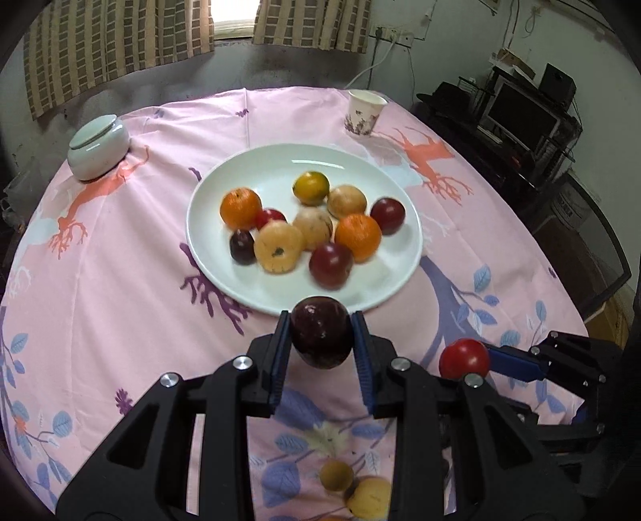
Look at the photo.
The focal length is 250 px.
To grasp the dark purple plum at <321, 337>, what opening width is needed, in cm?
Something like 2.8 cm.

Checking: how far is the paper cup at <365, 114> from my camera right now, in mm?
Depth: 381 mm.

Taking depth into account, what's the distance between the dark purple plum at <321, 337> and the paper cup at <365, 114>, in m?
roughly 0.404 m

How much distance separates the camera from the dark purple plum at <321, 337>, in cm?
About 10.2 cm.

